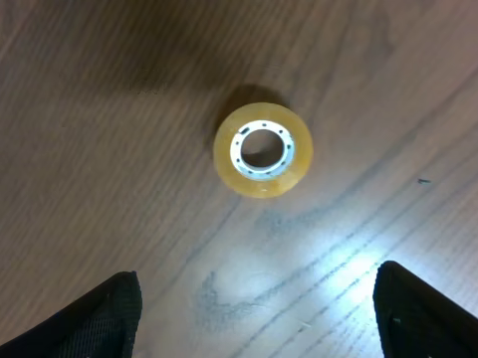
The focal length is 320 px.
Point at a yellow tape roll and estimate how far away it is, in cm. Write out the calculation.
Location: (260, 182)
Edges: (214, 150), (312, 150)
Span in the image = 312 − 214 = 98 px
Real span ≈ 5.5 cm
Depth = focal length × real span ÷ span in the image = 320 × 5.5 ÷ 98 = 18.0 cm
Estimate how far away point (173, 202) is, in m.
0.206
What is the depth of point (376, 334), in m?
0.225
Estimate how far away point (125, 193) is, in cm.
20.4
